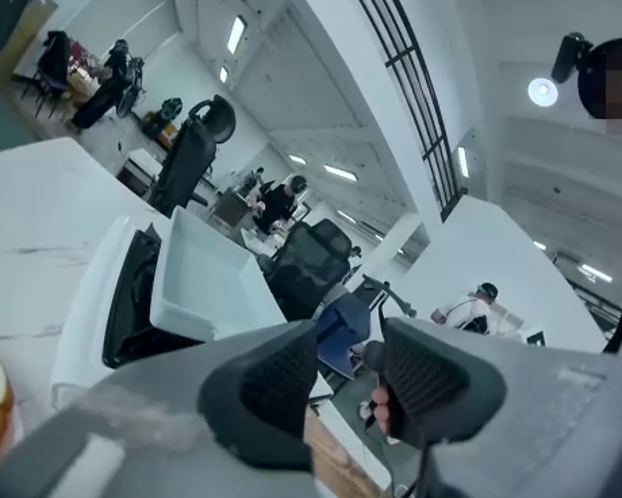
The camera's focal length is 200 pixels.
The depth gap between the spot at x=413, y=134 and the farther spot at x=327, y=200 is 10.4 feet.
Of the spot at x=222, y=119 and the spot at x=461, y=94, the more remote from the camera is the spot at x=461, y=94.
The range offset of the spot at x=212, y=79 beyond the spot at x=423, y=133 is 4.1 feet.
